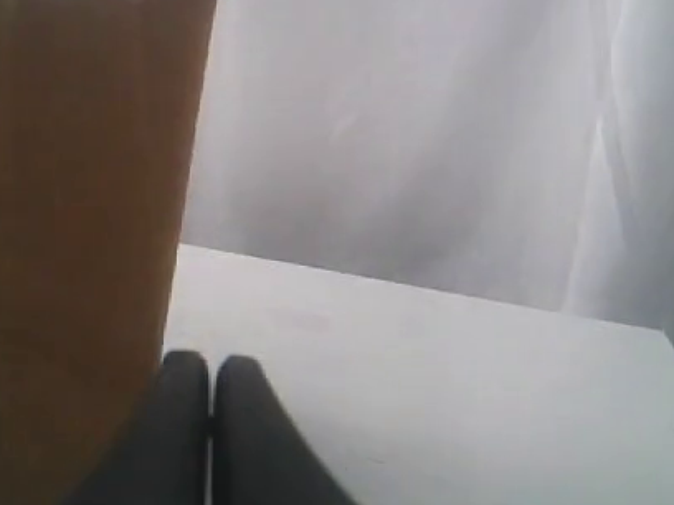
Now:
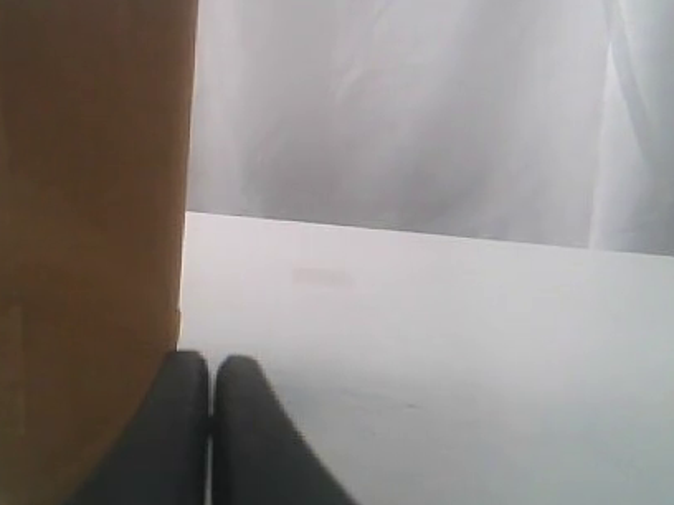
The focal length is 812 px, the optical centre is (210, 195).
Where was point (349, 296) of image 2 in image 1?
[329, 343]
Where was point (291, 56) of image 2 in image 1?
[290, 99]
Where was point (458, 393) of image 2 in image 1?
[430, 452]
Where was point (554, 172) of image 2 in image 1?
[536, 234]
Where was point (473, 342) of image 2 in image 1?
[447, 401]
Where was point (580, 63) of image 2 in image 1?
[570, 132]
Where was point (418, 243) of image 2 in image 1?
[400, 294]
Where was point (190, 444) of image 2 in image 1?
on the gripper
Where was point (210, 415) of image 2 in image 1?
on the gripper
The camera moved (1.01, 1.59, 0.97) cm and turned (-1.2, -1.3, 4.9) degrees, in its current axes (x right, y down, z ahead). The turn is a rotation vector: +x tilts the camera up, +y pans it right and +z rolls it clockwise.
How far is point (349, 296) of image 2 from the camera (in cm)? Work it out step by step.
Same point in image 1: (329, 343)
Lens distortion: small
With the camera's turn undone = (329, 343) rotated by (1.2, 1.3, -4.9) degrees = (359, 315)
Disparity in y = 315 - 296 = 19 px
Pixels from centre = 315 - 195 = 120 px
Depth = (focal length * move down - pixels from centre * move ahead) / disparity = (812 * 1.59 - 120 * 0.97) / 19 = (1291.08 - 116.4) / 19 = 1174.68 / 19 = 61.8 cm
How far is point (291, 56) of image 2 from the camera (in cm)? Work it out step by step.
Same point in image 1: (290, 99)
Lens distortion: small
With the camera's turn undone = (290, 99) rotated by (1.2, 1.3, -4.9) degrees = (300, 74)
Disparity in y = 74 - 56 = 18 px
Pixels from centre = 74 - 195 = -121 px
Depth = (focal length * move down - pixels from centre * move ahead) / disparity = (812 * 1.59 - (-121) * 0.97) / 18 = (1291.08 - (-117.37)) / 18 = 1408.45 / 18 = 78.2 cm
